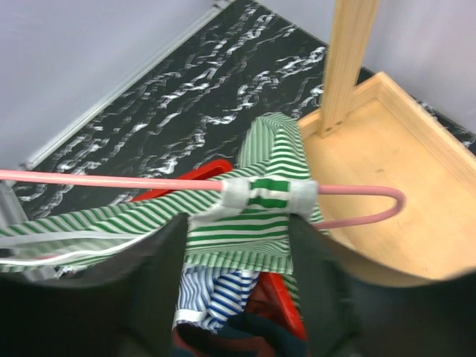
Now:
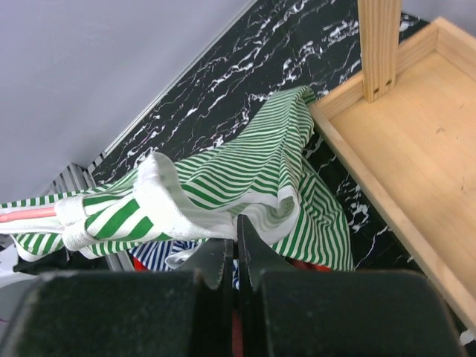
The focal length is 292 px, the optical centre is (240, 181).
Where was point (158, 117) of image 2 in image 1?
[100, 128]
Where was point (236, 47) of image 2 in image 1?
[190, 64]
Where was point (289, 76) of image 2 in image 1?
[246, 103]
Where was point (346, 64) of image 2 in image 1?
[300, 98]
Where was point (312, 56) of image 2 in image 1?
[268, 86]
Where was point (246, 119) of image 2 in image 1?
[202, 141]
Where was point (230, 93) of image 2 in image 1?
[184, 112]
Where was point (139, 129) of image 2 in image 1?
[75, 140]
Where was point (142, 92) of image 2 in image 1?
[79, 97]
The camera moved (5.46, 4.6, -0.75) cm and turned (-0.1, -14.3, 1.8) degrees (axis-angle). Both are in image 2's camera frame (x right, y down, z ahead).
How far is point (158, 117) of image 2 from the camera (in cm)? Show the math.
In image 1: (100, 128)
Lens distortion: small
Corrected for the turn = (100, 128) rotated by (0.1, 14.3, -1.8) degrees = (180, 135)
Shift in x = 180 - 158 = 22 px
Pixels from centre = 180 - 240 = -60 px
Depth = (focal length * move right - pixels from centre * move ahead) / shift = (292 * 5.46 - (-60) * (-0.75)) / 22 = (1594.32 - 45) / 22 = 1549.32 / 22 = 70.4 cm
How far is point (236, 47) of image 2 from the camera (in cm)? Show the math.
In image 1: (190, 64)
Lens distortion: small
Corrected for the turn = (190, 64) rotated by (0.1, 14.3, -1.8) degrees = (260, 65)
Shift in x = 260 - 236 = 24 px
Pixels from centre = 260 - 240 = 20 px
Depth = (focal length * move right - pixels from centre * move ahead) / shift = (292 * 5.46 - 20 * (-0.75)) / 24 = (1594.32 - (-15)) / 24 = 1609.32 / 24 = 67.1 cm
